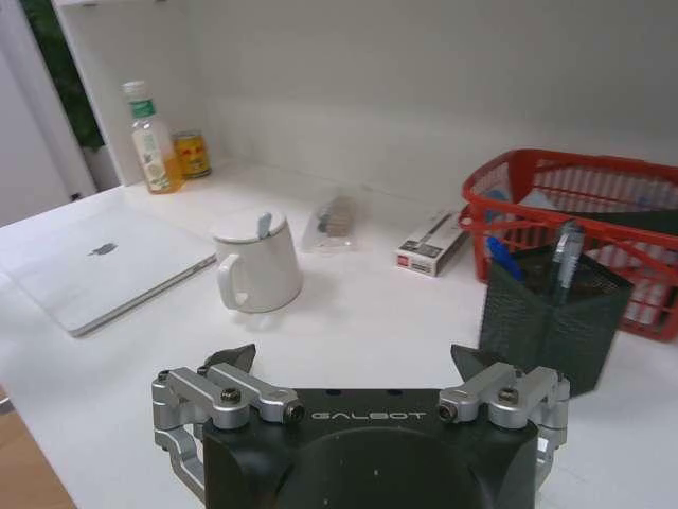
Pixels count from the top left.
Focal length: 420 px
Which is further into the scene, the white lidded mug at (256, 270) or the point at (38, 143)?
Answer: the point at (38, 143)
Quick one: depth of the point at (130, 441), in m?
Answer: ~0.341 metres
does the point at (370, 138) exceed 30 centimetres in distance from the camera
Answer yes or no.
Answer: yes
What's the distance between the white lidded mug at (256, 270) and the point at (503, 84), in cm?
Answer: ~38.5 centimetres
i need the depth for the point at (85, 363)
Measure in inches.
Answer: ~16.7 inches
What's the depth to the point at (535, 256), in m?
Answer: ~0.346 metres
